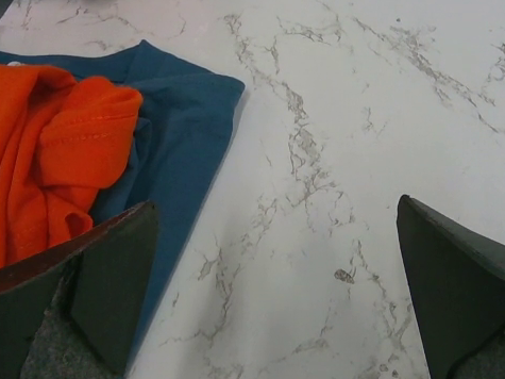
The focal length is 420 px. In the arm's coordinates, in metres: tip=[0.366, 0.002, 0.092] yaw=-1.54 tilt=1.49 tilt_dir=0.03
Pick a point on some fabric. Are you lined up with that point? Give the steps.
Fabric: at (21, 131)
Where the gripper would land if it went straight down: (286, 283)
Error right in the picture ≈ -0.130 m
Error up in the picture ≈ 0.060 m
Picture right, in the arm's axes = (cos(yaw), sin(yaw)) = (cos(-1.54), sin(-1.54)) = (0.031, -1.000)
Picture up, in the arm's axes = (-sin(yaw), cos(yaw)) = (1.000, 0.031)
Move = error right · picture right + error up · picture up = -0.130 · (0.031, -1.000) + 0.060 · (1.000, 0.031) = (0.056, 0.132) m
Goal = tip + move = (0.366, 0.002) + (0.056, 0.132) = (0.422, 0.134) m
Length of the move = √(0.056² + 0.132²) = 0.143 m
Lined up (within 0.02 m)? 0.143 ≥ 0.02, so no
